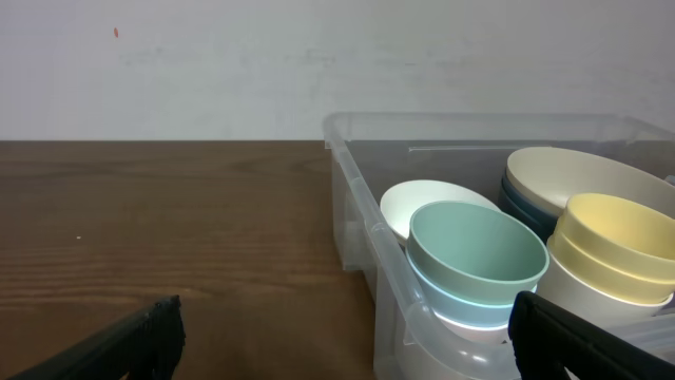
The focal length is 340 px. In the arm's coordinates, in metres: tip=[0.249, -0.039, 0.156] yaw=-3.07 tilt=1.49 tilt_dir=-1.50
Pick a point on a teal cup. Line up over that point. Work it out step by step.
Teal cup: pixel (477, 252)
Where the gripper would land: below the picture
Error right in the picture ≈ 0.099 m
Error up in the picture ≈ 0.112 m
Picture right, in the arm's axes = (cos(yaw), sin(yaw)) = (cos(-3.07), sin(-3.07)) = (-0.997, -0.072)
Picture up, in the arm's axes = (-sin(yaw), cos(yaw)) = (0.072, -0.997)
Move = error right × picture right + error up × picture up = 0.099 × (-0.997, -0.072) + 0.112 × (0.072, -0.997) = (-0.091, -0.119) m
Target = tip + move = (0.249, -0.039) + (-0.091, -0.119) = (0.158, -0.158) m
Length of the move = √((-0.091)² + (-0.119)²) = 0.150 m
Already lined up (within 0.02 m)? 0.150 ≥ 0.02, so no
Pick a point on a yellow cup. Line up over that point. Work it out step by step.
Yellow cup: pixel (617, 230)
Where the gripper would land: below the picture
Error right in the picture ≈ 0.213 m
Error up in the picture ≈ 0.139 m
Picture right, in the arm's axes = (cos(yaw), sin(yaw)) = (cos(-3.07), sin(-3.07)) = (-0.997, -0.072)
Picture up, in the arm's axes = (-sin(yaw), cos(yaw)) = (0.072, -0.997)
Move = error right × picture right + error up × picture up = 0.213 × (-0.997, -0.072) + 0.139 × (0.072, -0.997) = (-0.202, -0.154) m
Target = tip + move = (0.249, -0.039) + (-0.202, -0.154) = (0.047, -0.193) m
Length of the move = √((-0.202)² + (-0.154)²) = 0.254 m
Already lined up (within 0.02 m)? 0.254 ≥ 0.02, so no
